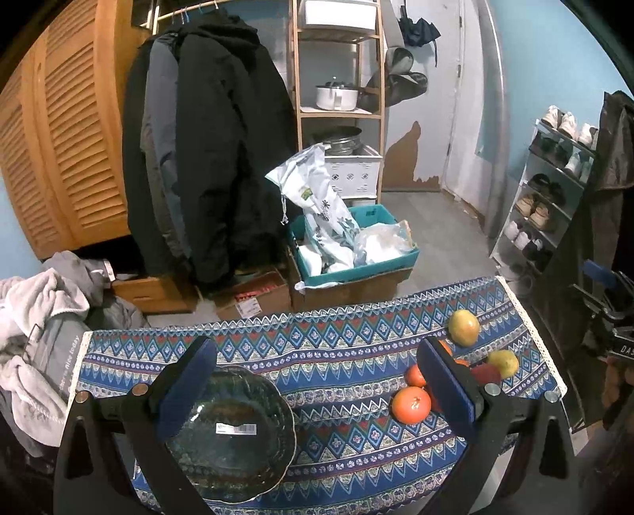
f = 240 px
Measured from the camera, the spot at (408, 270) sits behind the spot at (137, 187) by 231 mm.
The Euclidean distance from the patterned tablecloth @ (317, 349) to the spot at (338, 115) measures 699 mm.
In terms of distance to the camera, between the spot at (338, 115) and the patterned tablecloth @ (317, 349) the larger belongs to the spot at (338, 115).
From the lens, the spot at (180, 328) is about 453 mm away.
